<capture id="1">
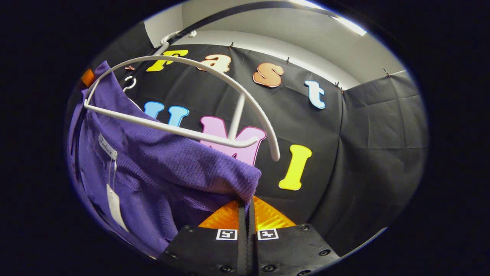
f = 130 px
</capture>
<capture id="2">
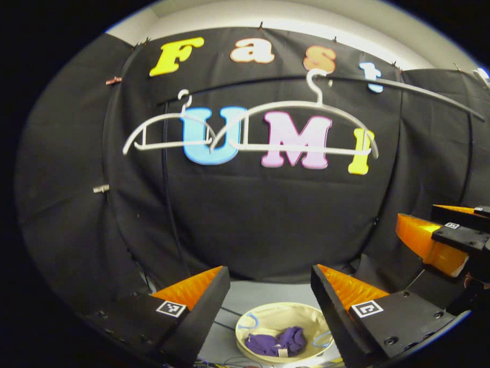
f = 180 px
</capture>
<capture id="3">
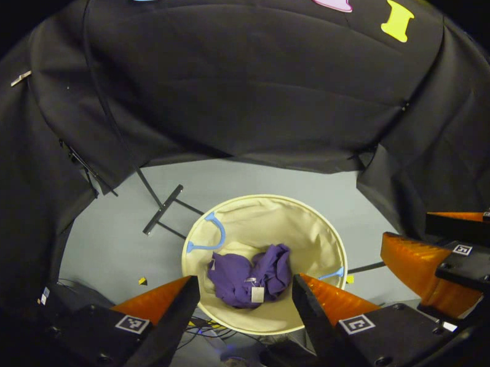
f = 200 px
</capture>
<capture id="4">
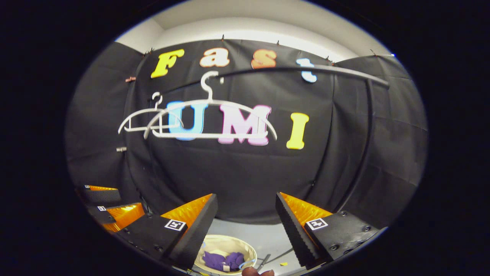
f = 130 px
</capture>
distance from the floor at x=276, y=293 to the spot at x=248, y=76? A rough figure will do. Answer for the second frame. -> 61 inches
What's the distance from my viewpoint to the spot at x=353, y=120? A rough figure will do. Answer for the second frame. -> 27 inches
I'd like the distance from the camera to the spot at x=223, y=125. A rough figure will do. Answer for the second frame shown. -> 31 inches
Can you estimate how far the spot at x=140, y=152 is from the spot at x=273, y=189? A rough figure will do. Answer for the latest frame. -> 50 inches
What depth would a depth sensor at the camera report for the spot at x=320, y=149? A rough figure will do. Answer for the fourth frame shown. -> 40 inches
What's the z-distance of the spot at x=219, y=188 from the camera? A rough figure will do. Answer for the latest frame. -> 39 inches
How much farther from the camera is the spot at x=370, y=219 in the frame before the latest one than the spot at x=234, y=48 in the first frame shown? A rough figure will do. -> 9 inches
